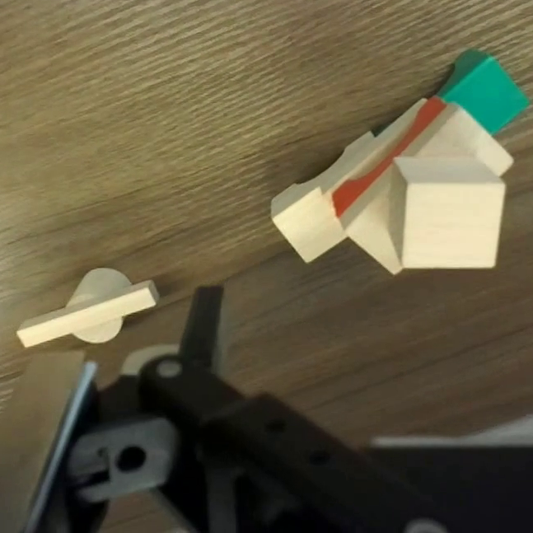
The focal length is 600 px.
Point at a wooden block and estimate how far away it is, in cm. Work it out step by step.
Position in the image: (443, 189)
Edges: (446, 158), (446, 268)
Apparent size = 268 - 158 = 110 px
True size ≈ 3.7 cm
Distance = focal length · true size / apparent size = 600 · 3.7 / 110 = 20.2 cm
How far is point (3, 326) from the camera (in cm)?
34.5
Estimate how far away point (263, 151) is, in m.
0.304
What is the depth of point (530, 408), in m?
0.374
